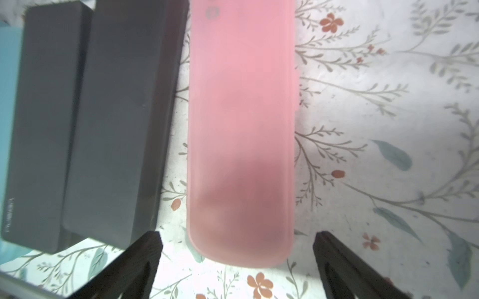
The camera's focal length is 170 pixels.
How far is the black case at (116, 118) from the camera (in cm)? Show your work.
True span ≈ 7.3 cm
Edges: (78, 113), (169, 126)
Span in pixels = √((169 - 78)² + (126 - 113)²) = 92 px
Distance = focal length × true span / span in pixels = 170 × 7.3 / 92 = 13.5 cm
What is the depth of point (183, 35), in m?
0.15
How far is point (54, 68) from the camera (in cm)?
14.3
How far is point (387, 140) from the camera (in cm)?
11.1
